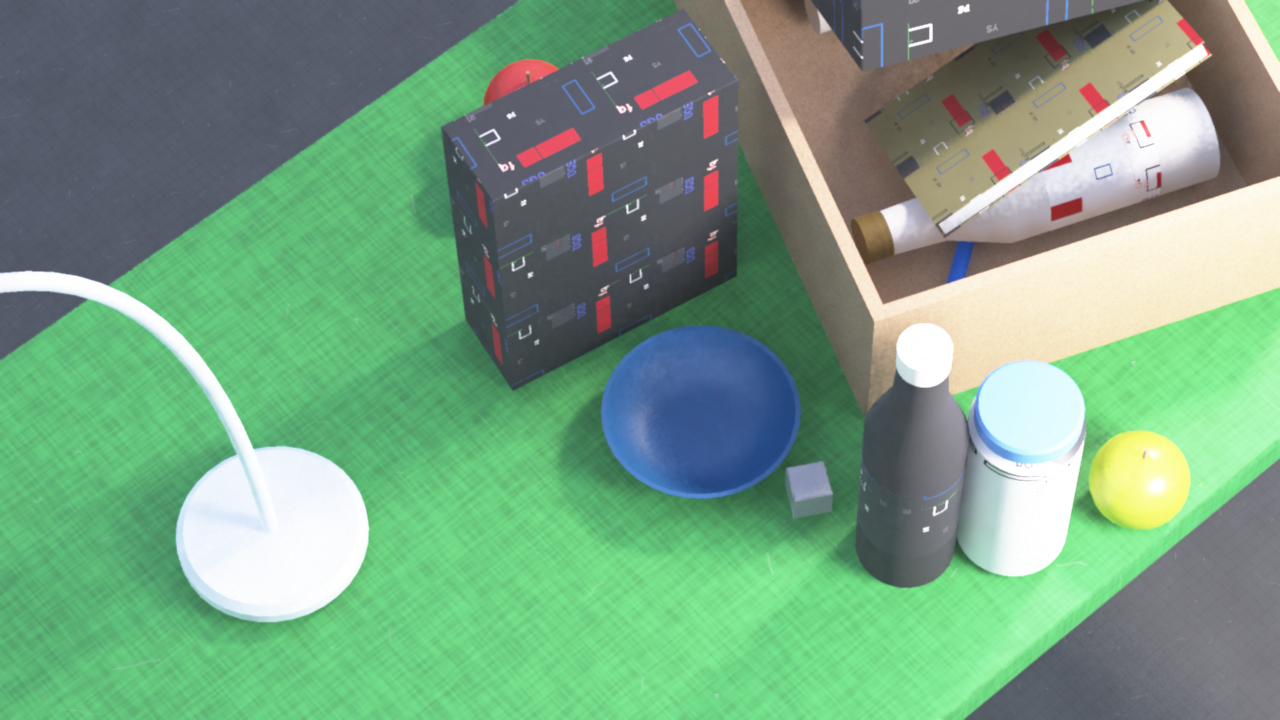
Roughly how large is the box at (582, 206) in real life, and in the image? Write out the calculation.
Actual size ≈ 19.1 cm
Edges: (459, 267), (737, 131)
Apparent size = √((737 - 459)² + (267 - 131)²) = 309 px
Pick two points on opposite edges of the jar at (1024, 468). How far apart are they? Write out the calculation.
Actual size ≈ 6.3 cm
Edges: (966, 463), (1077, 474)
Apparent size = √((1077 - 966)² + (474 - 463)²) = 112 px
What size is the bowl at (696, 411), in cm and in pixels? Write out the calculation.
Actual size ≈ 12.0 cm
Edges: (602, 405), (799, 419)
Apparent size = √((799 - 602)² + (419 - 405)²) = 197 px
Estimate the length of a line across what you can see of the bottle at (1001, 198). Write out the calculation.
Actual size ≈ 23.7 cm
Edges: (856, 247), (1213, 127)
Apparent size = √((1213 - 856)² + (247 - 127)²) = 377 px
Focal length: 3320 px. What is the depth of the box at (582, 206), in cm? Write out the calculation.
Distance from the camera = focal length × actual size / apparent size = 3320 × 19.1 / 309 = 205.2 cm
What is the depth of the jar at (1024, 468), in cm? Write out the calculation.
Distance from the camera = focal length × actual size / apparent size = 3320 × 6.3 / 112 = 186.8 cm
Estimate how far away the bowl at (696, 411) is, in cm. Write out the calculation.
Distance from the camera = focal length × actual size / apparent size = 3320 × 12.0 / 197 = 202.2 cm
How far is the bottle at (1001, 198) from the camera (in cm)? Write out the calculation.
Distance from the camera = focal length × actual size / apparent size = 3320 × 23.7 / 377 = 208.7 cm
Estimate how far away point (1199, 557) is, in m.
2.687
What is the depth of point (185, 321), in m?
2.094
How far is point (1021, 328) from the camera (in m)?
2.014
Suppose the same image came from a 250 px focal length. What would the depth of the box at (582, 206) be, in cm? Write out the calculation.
Distance from the camera = focal length × actual size / apparent size = 250 × 19.1 / 309 = 15.5 cm
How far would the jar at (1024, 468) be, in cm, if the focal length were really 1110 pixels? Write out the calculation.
Distance from the camera = focal length × actual size / apparent size = 1110 × 6.3 / 112 = 62.4 cm
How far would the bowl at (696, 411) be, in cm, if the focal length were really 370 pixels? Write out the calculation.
Distance from the camera = focal length × actual size / apparent size = 370 × 12.0 / 197 = 22.5 cm
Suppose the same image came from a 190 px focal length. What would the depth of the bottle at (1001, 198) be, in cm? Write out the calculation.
Distance from the camera = focal length × actual size / apparent size = 190 × 23.7 / 377 = 11.9 cm
